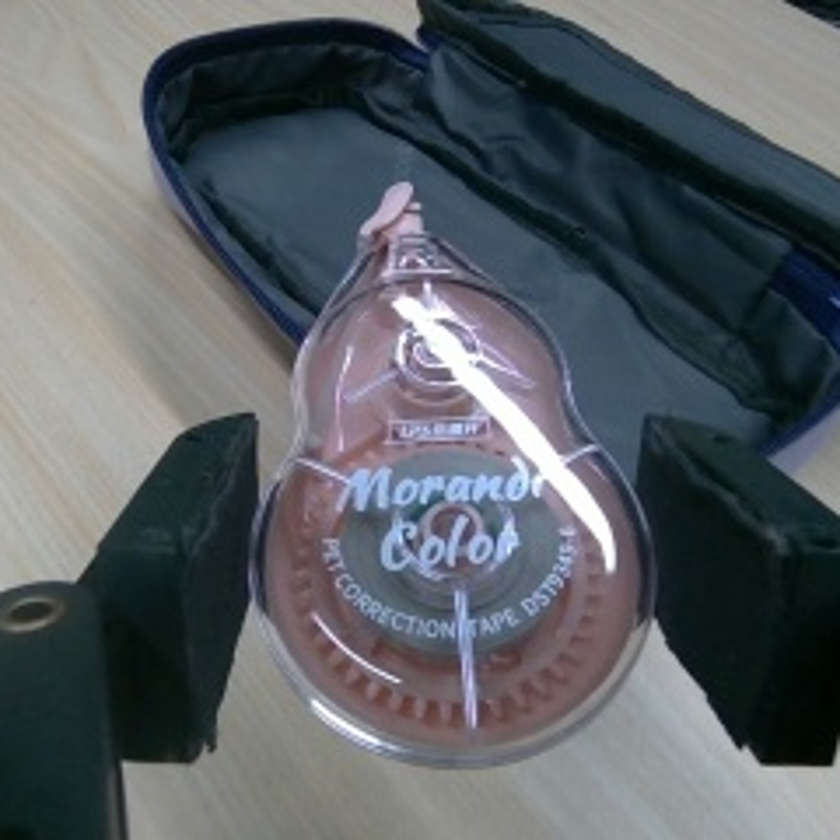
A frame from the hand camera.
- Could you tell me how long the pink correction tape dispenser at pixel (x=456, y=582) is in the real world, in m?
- 0.061 m
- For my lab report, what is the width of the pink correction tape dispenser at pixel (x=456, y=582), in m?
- 0.043 m
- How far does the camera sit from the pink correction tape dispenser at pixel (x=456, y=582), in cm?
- 8.4 cm
